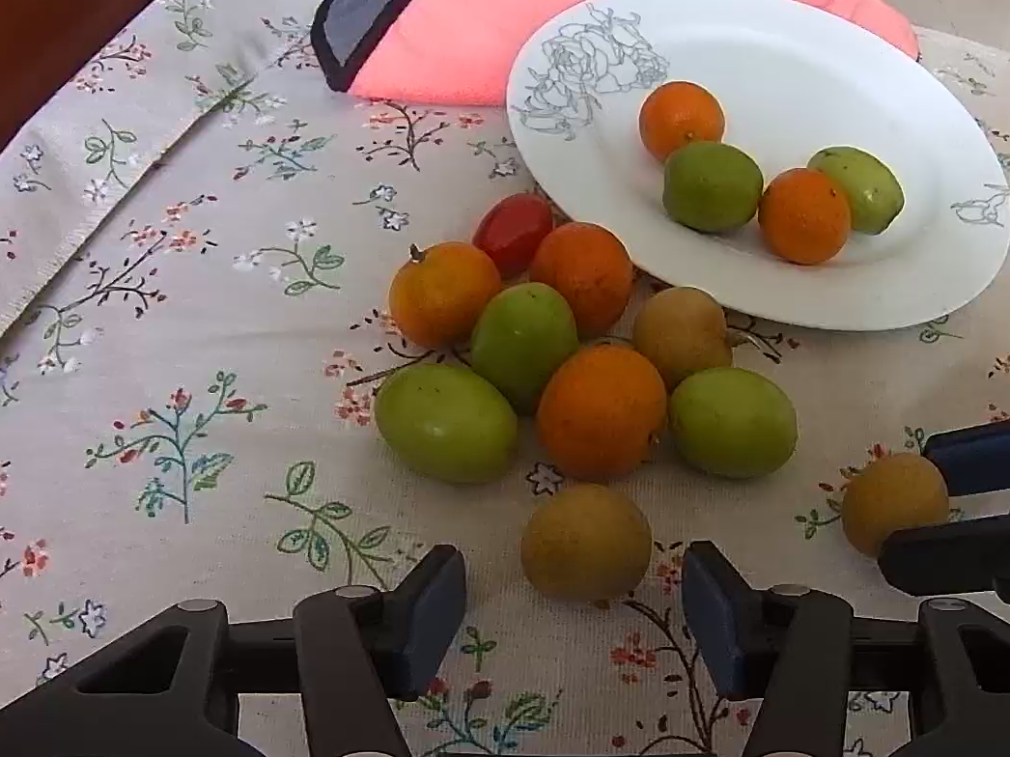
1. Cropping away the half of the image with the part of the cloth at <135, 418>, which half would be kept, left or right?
right
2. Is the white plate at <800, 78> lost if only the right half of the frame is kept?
no
